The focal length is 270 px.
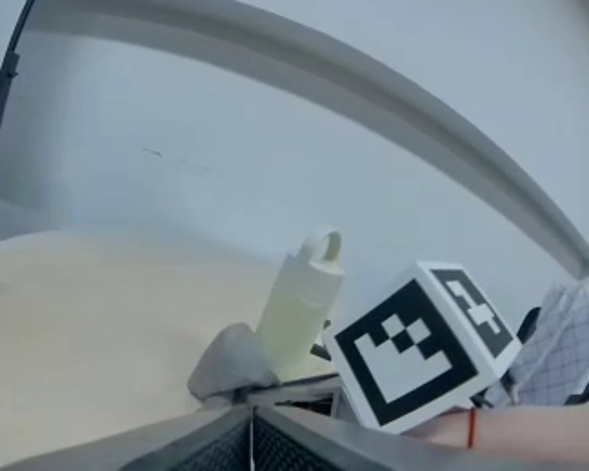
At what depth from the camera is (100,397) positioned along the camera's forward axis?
190 millimetres

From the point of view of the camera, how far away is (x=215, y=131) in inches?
34.31

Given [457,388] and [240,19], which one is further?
[240,19]

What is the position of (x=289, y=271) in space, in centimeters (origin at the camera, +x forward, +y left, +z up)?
(24.1, 0.4, -3.2)

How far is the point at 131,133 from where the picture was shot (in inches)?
31.89

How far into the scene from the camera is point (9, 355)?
0.17 meters

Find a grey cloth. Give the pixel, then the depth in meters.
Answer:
(229,362), 0.224 meters

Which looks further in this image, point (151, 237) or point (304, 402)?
point (151, 237)

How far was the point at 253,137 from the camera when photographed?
2.953ft

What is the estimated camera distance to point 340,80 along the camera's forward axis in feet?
3.00

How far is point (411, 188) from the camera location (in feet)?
3.42

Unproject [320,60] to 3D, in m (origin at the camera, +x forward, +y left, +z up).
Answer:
(0.885, -0.105, 0.599)

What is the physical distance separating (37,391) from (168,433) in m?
0.22

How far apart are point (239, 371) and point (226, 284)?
15.93 inches

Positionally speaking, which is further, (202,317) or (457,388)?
(202,317)

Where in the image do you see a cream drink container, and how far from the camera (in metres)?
(302, 304), 0.238 metres

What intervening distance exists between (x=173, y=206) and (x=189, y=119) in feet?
0.99

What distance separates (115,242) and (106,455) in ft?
2.15

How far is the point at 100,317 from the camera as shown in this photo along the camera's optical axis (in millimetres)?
301
